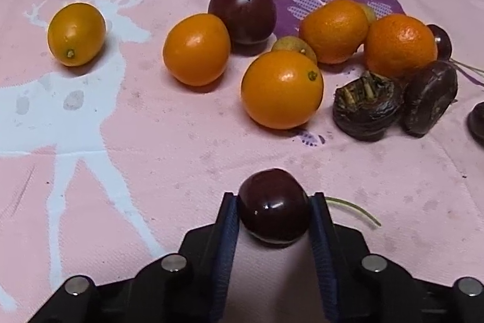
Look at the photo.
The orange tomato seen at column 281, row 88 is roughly 3.6 cm across.
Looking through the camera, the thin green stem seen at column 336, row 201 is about 13.7 cm away.
